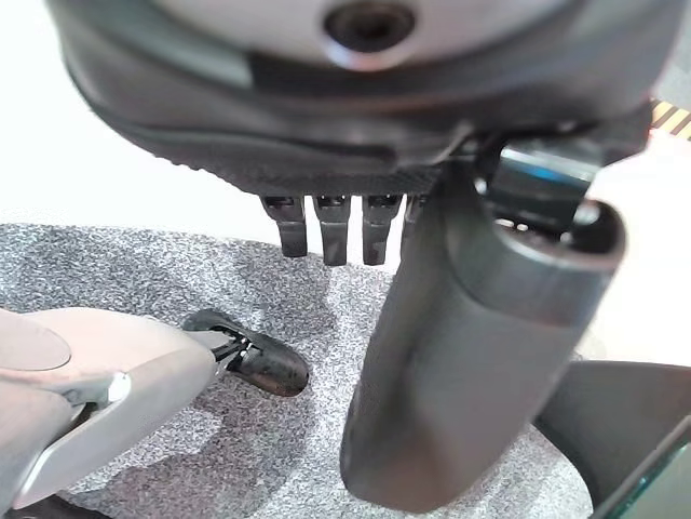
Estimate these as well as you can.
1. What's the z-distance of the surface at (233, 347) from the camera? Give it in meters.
0.416 meters
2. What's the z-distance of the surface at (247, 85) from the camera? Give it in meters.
0.047 meters
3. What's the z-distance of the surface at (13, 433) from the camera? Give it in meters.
0.132 meters
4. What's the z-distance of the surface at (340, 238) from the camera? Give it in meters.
0.174 meters
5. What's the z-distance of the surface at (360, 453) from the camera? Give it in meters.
0.081 meters
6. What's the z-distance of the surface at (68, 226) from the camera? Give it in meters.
0.430 meters
